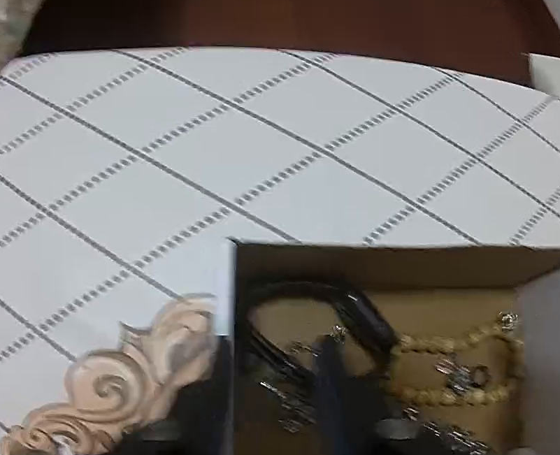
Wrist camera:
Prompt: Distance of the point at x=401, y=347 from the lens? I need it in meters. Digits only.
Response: 0.208

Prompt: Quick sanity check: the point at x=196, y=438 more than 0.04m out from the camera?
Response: Yes.

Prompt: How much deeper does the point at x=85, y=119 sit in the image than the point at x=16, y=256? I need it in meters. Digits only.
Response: 0.033

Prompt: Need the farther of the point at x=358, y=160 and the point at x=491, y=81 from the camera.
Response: point at x=491, y=81

